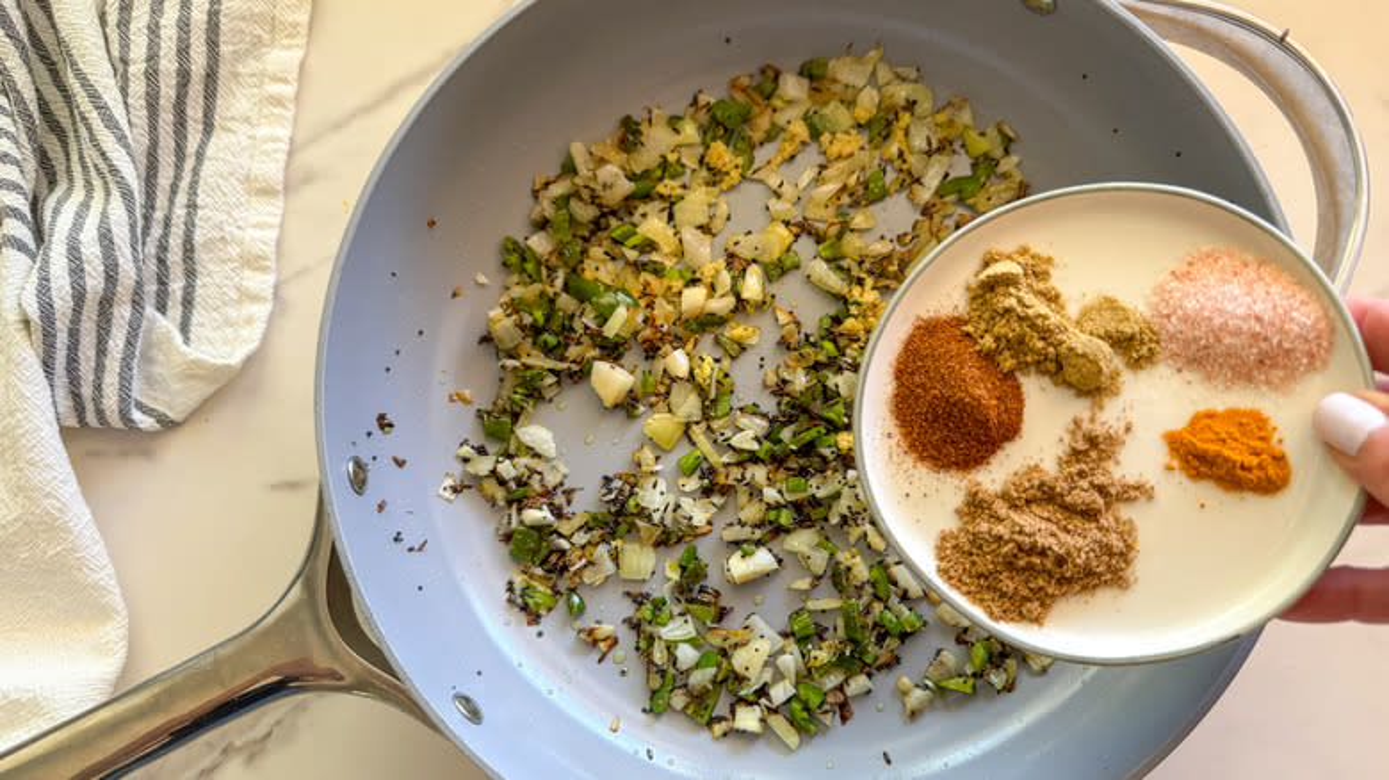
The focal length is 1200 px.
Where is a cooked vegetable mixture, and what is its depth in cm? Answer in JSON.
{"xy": [675, 376], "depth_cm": 34.5}
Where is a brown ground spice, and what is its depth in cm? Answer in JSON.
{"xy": [1046, 529], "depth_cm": 28.3}
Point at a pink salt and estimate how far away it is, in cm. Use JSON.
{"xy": [1240, 321], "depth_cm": 27.5}
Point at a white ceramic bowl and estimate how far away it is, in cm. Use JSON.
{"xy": [1186, 519], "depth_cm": 28.8}
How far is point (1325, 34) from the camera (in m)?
0.356
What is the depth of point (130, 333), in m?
0.331
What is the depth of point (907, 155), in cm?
35.4
